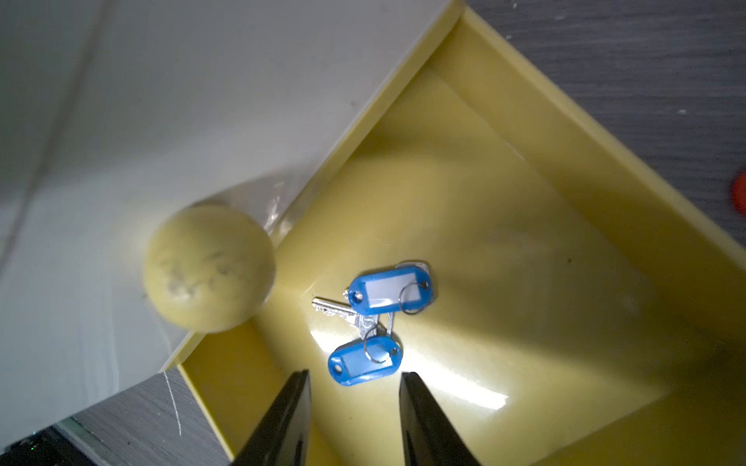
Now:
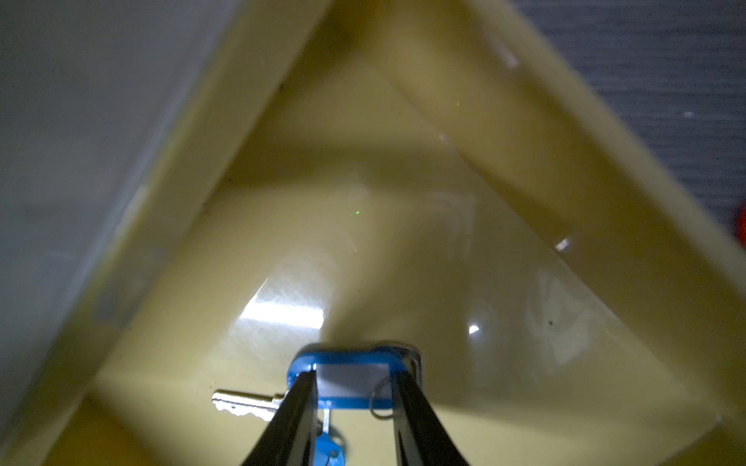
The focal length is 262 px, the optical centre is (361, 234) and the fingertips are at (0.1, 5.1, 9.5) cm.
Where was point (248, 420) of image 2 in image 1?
[334, 321]
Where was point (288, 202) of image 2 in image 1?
[386, 170]
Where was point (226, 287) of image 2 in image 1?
[334, 228]
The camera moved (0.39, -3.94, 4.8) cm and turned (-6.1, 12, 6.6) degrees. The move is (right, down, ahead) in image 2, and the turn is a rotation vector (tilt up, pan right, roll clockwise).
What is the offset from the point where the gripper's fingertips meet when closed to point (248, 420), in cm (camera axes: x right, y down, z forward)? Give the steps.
In image 1: (334, 321)
Lens distortion: small
With the camera's turn undone = (334, 321) rotated by (6.1, -12, -6.6) degrees = (287, 299)
Disparity in y = 299 - 420 = -121 px
Pixels from centre = 299 - 234 = 65 px
Depth = (focal length × move down - pixels from centre × move ahead) / disparity = (262 × (-3.94) - 65 × 4.8) / (-121) = (-1032.28 - 312) / (-121) = -1344.28 / (-121) = 11.1 cm
Right of the camera ≈ -4.8 cm
Down from the camera ≈ 7.4 cm
From the fingertips = (right, down, depth) - fingertips = (-4.8, 7.4, 11.1) - (0.1, 5.1, 9.5) = (-4.9, 2.3, 1.6) cm
Would closing now pinch that exact spot? no
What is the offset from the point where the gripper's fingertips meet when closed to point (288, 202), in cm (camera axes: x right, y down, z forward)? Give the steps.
In image 1: (386, 170)
Lens distortion: small
With the camera's turn undone = (386, 170) rotated by (6.1, -12, -6.6) degrees = (321, 140)
Disparity in y = 140 - 202 = -62 px
Pixels from centre = 140 - 234 = -94 px
Depth = (focal length × move down - pixels from centre × move ahead) / disparity = (262 × (-3.94) - (-94) × 4.8) / (-62) = (-1032.28 - (-451.2)) / (-62) = -581.08 / (-62) = 9.4 cm
Right of the camera = (x - centre x) × depth / focal length = (288 - 361) × 9.4 / 262 = -2.6 cm
Down from the camera = (y - centre y) × depth / focal length = (202 - 234) × 9.4 / 262 = -1.1 cm
From the fingertips = (right, down, depth) - fingertips = (-2.6, -1.1, 9.4) - (0.1, 5.1, 9.5) = (-2.7, -6.2, -0.1) cm
Would closing now pinch that exact spot? no
